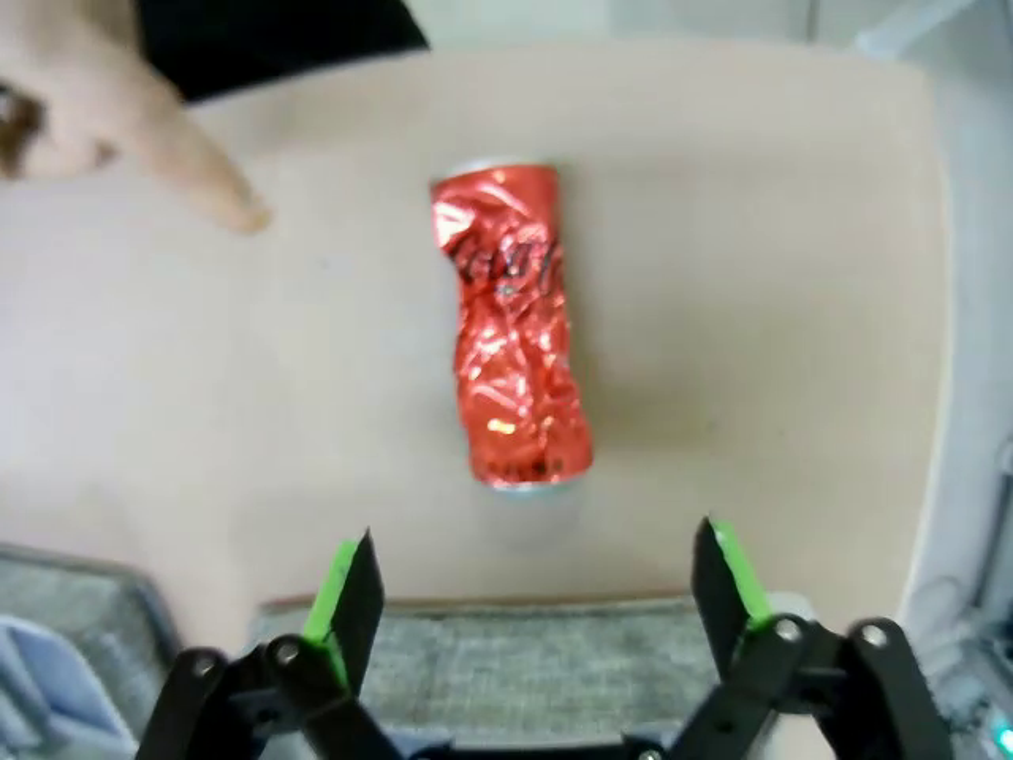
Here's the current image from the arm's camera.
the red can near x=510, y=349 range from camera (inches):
8.5
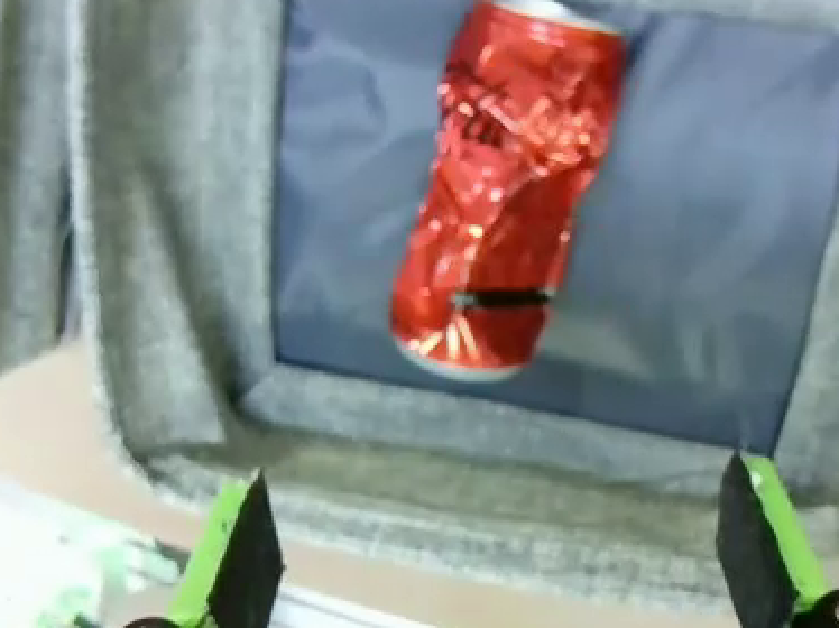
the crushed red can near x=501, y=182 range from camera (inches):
10.1
